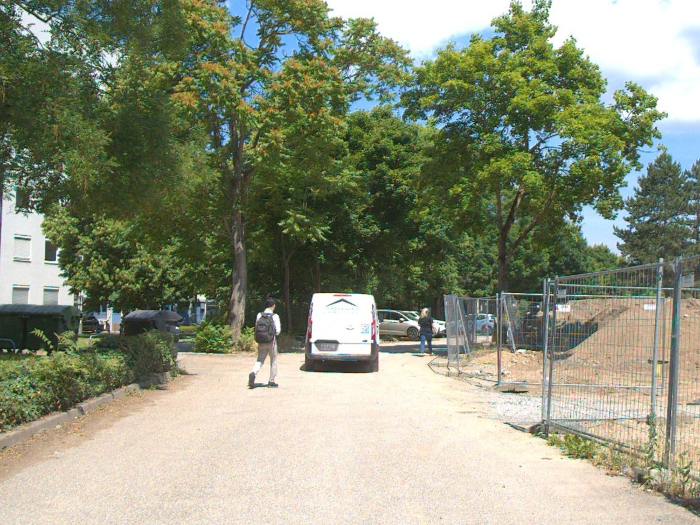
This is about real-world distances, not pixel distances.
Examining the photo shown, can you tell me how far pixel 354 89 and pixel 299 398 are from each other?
17230mm

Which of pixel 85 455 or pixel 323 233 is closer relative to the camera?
pixel 85 455

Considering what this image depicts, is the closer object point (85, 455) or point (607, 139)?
point (85, 455)

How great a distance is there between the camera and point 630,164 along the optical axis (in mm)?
26551

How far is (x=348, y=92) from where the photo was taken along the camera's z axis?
3087cm

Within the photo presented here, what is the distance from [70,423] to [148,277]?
1279 inches

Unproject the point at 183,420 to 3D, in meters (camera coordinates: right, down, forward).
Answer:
(-2.28, 2.07, 12.16)

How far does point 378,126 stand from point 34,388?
33.0 metres

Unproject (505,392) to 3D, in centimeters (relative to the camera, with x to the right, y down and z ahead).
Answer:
(327, 261, 1817)

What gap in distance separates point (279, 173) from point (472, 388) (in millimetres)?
15942

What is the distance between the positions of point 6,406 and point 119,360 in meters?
5.52

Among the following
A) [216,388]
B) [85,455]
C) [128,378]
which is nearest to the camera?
[85,455]

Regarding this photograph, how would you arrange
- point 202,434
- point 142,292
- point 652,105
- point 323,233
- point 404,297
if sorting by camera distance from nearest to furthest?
point 202,434 → point 652,105 → point 323,233 → point 142,292 → point 404,297

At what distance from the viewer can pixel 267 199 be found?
109ft

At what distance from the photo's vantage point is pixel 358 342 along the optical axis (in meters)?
22.4

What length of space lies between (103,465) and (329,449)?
242cm

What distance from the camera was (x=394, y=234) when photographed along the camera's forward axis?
40102mm

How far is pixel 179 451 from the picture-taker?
9342mm

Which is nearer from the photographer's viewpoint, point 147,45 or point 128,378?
point 147,45

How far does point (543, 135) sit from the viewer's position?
33.5 metres

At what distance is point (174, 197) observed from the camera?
1807 centimetres

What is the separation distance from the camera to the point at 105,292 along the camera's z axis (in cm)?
4338

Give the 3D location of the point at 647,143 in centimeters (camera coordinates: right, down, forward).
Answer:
(978, -373, 2795)
